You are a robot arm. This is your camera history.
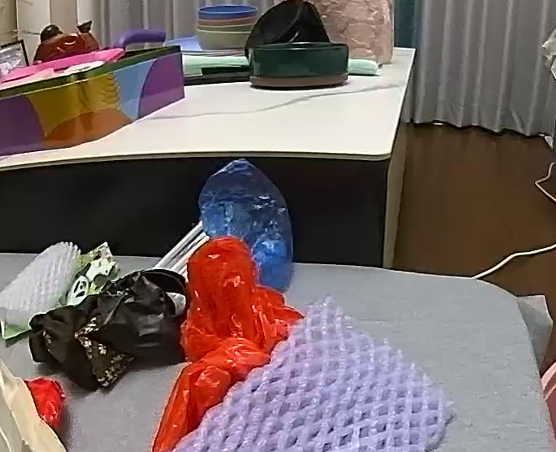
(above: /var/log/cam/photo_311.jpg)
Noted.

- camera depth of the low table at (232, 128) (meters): 0.47
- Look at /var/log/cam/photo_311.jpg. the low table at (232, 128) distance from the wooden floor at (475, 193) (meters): 1.13
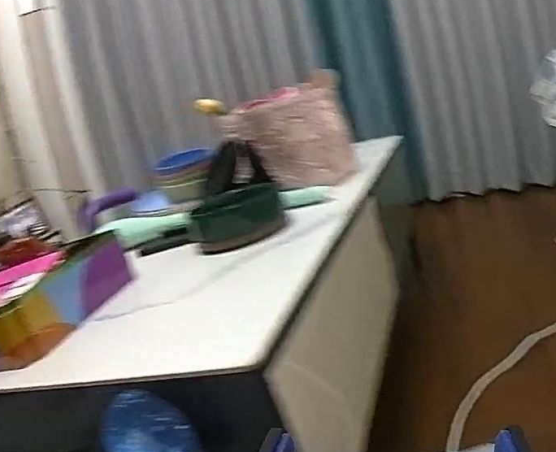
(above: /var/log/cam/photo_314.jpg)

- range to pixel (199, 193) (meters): 0.94
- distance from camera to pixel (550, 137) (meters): 1.88
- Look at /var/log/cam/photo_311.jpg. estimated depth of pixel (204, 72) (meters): 0.82
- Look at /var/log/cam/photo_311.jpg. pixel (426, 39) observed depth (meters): 2.02
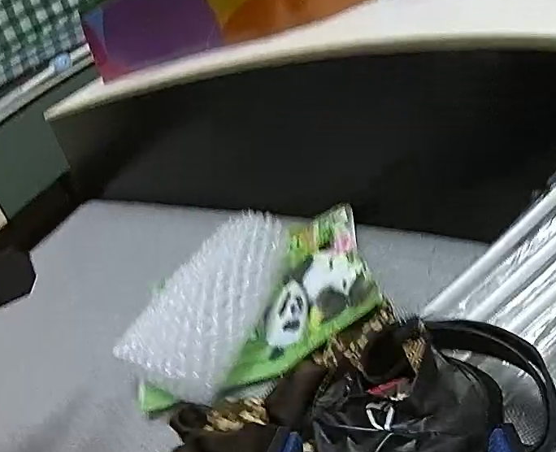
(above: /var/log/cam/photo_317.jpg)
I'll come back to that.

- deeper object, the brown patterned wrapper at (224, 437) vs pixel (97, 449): pixel (97, 449)
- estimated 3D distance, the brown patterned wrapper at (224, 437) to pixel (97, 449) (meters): 0.11
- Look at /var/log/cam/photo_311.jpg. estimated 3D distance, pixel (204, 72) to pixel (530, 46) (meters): 1.68
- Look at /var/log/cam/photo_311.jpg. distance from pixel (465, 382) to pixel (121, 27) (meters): 2.46
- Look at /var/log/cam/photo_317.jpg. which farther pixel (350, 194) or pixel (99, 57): pixel (99, 57)
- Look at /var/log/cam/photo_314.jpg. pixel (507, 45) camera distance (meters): 1.83
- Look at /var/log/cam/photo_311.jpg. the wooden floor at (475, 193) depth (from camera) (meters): 1.41
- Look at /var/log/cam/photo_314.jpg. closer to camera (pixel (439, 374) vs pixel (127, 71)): pixel (439, 374)
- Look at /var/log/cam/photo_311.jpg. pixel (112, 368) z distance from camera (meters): 0.31
